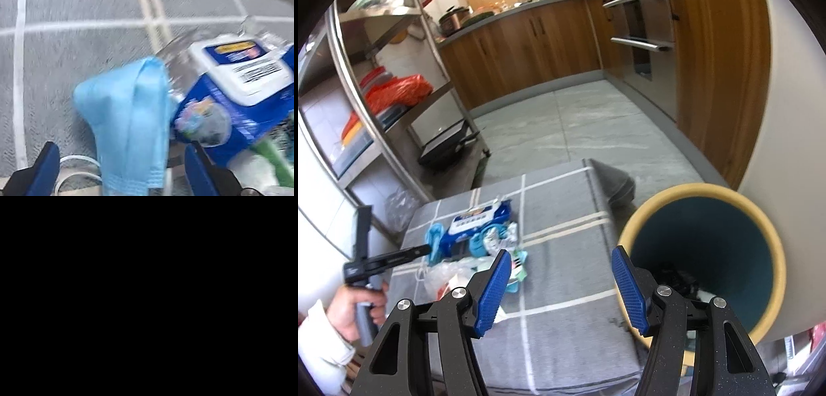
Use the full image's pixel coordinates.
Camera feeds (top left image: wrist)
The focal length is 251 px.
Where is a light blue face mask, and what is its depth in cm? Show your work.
Pixel: (130, 121)
Endpoints: (114, 68), (153, 188)
Apparent size = √((153 − 114)² + (188 − 68)²) = 126 px
True size ≈ 7.0 cm
Depth = focal length × true size / apparent size = 251 × 7.0 / 126 = 13.9 cm
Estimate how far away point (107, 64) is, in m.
0.19
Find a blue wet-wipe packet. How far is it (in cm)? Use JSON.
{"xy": [243, 92], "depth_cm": 14.5}
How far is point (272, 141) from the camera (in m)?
0.17
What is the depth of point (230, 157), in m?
0.13
